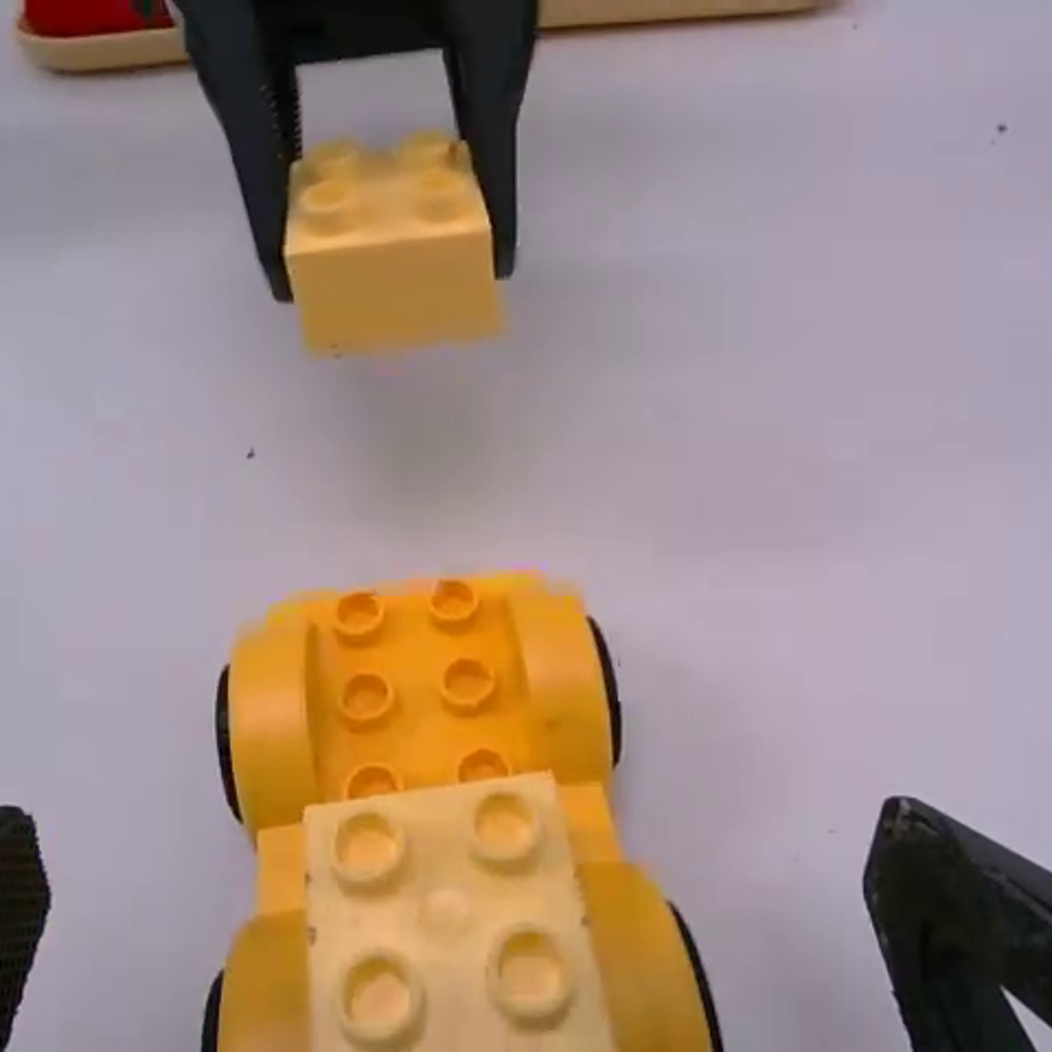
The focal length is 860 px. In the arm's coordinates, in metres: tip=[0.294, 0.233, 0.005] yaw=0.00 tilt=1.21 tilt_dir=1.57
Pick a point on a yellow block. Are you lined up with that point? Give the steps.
Yellow block: at (415, 684)
Going straight down, the gripper lands at: (453, 869)
Gap right in the image: about -0.006 m
Gap up in the image: about 0.037 m
Image right, in the arm's axes = (cos(yaw), sin(yaw)) = (cos(0.00), sin(0.00)) = (1.000, 0.000)
Image up, in the arm's axes = (-sin(yaw), cos(yaw)) = (0.000, 1.000)
Move = gap right * image right + gap up * image up = -0.006 * (1.000, 0.000) + 0.037 * (0.000, 1.000) = (-0.006, 0.037) m
New position = tip + move = (0.294, 0.233) + (-0.006, 0.037) = (0.288, 0.270) m
Distance to move = sqrt((-0.006)^2 + 0.037^2) = 0.037 m
Lined up (within 0.02 m)? 0.037 >= 0.02, so no
